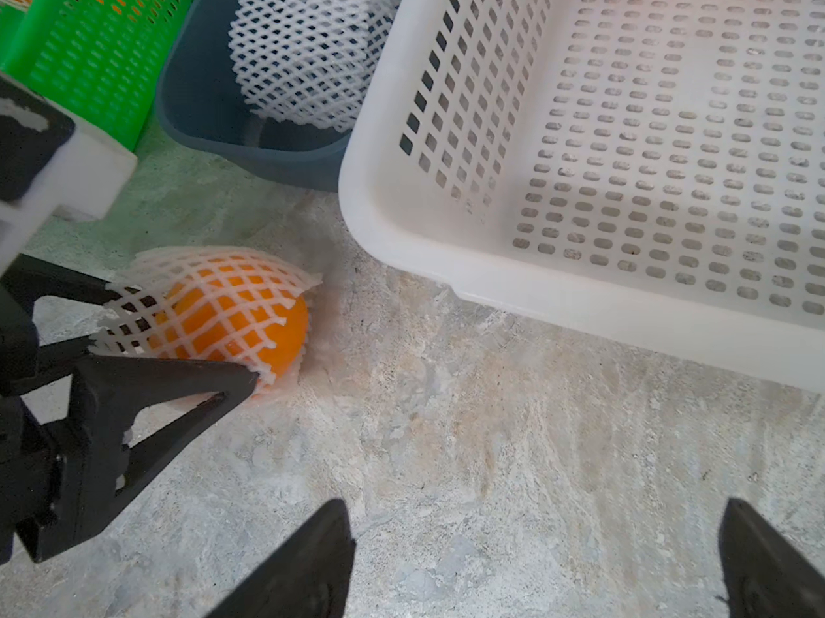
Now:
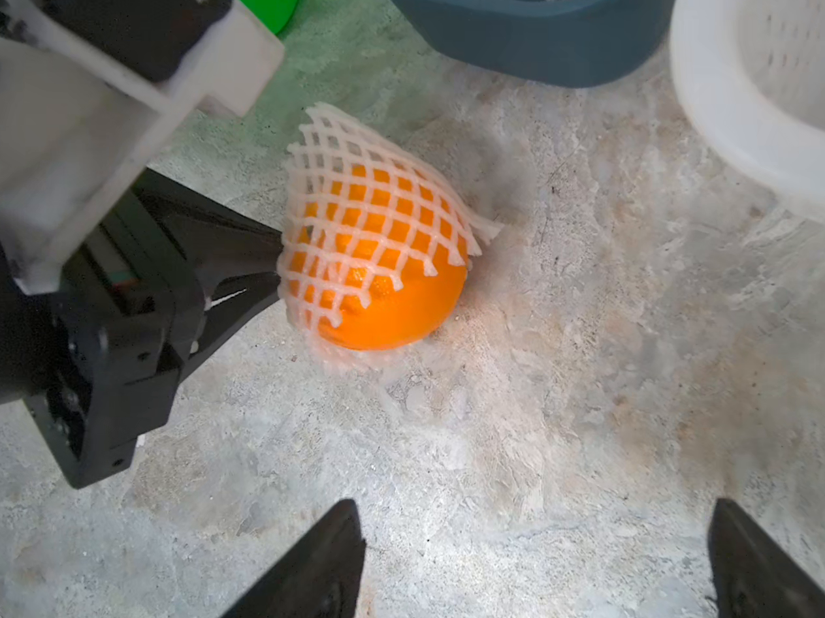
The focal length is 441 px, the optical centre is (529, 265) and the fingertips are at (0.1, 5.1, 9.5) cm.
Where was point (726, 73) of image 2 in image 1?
[363, 202]
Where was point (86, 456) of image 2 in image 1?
out of view
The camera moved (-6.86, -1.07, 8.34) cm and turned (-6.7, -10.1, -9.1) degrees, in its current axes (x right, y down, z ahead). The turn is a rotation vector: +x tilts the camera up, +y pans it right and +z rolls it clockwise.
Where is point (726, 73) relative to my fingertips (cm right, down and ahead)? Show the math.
Match in image 1: (363, 202)
Lens distortion: small
With the camera's turn undone = (363, 202) rotated by (6.7, 10.1, 9.1) degrees = (459, 133)
Parallax in x = 459 - 726 = -267 px
Pixels from centre = 459 - 529 = -70 px
Depth = (focal length × move right - pixels from centre × move ahead) / parallax = (441 × (-6.86) - (-70) × 8.34) / (-267) = (-3025.26 - (-583.8)) / (-267) = -2441.46 / (-267) = 9.1 cm
Right of the camera ≈ 4.1 cm
Down from the camera ≈ -3.7 cm
Offset = (right, down, depth) - fingertips = (4.1, -3.7, 9.1) - (0.1, 5.1, 9.5) = (4.0, -8.8, -0.4) cm
Between the fingers? no
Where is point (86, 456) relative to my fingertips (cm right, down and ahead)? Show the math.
Match in image 1: out of view, so can't triangulate
Depth by eye ≈ 13.6 cm
Right of the camera ≈ -13.7 cm
Down from the camera ≈ 5.5 cm
Offset = (right, down, depth) - fingertips = (-13.7, 5.5, 13.6) - (0.1, 5.1, 9.5) = (-13.8, 0.4, 4.1) cm
Between the fingers? no
